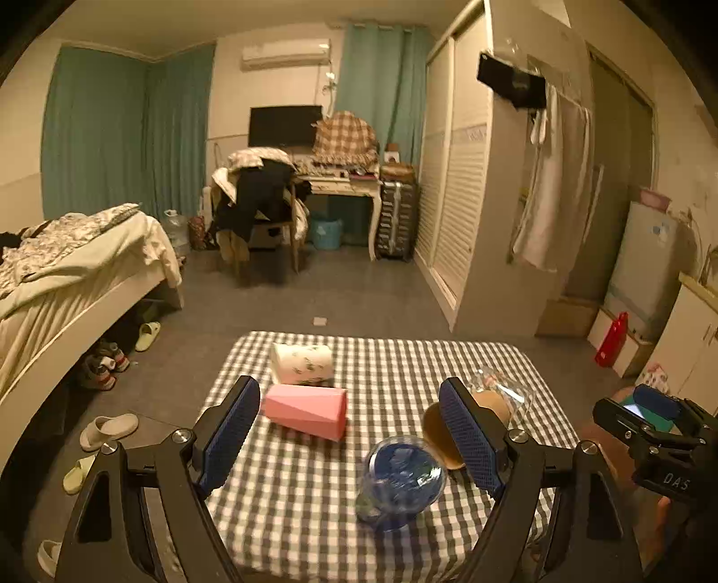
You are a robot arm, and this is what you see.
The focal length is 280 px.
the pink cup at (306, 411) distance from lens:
0.30 m
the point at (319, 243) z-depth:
2.58 m
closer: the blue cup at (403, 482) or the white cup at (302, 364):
the blue cup
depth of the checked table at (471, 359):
0.48 m
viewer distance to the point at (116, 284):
0.91 m
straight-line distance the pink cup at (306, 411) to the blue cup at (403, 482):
0.15 m
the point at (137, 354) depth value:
1.09 m
